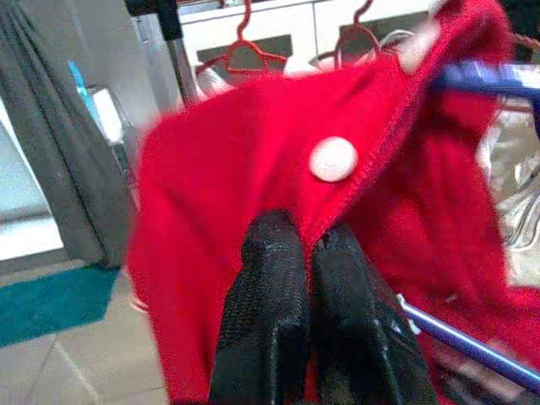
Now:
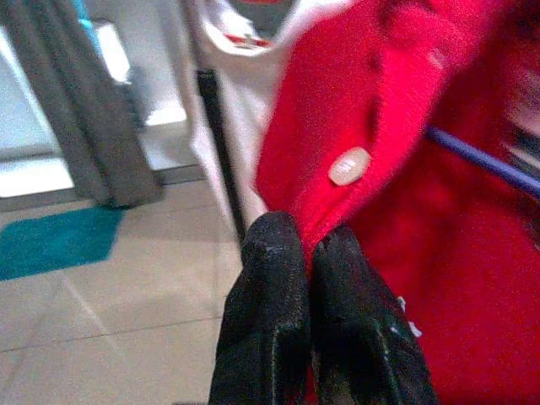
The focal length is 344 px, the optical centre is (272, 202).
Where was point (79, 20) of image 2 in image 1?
[76, 88]
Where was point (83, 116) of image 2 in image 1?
[78, 177]
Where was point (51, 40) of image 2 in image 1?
[48, 109]
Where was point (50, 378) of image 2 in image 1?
out of view
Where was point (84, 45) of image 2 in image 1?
[80, 112]
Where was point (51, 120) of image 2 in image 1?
[46, 183]
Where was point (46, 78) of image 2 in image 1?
[43, 144]
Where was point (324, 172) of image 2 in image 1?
moved
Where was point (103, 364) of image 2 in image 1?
out of view
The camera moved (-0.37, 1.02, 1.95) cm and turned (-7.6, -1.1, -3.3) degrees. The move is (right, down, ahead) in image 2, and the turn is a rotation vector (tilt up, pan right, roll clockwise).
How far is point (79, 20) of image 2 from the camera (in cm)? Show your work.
Same point in image 1: (76, 88)
Lens distortion: small
With the camera's turn undone = (76, 88) rotated by (7.6, 1.1, 3.3) degrees = (82, 25)
Shift in y = 25 - 20 = 5 px, too small to triangulate
Depth by eye ~ 97.6 cm
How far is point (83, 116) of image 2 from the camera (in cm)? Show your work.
Same point in image 1: (78, 177)
Lens distortion: small
With the camera's turn undone = (78, 177) rotated by (7.6, 1.1, 3.3) degrees = (86, 120)
Shift in y = 120 - 116 = 4 px, too small to triangulate
Depth by eye ~ 107.2 cm
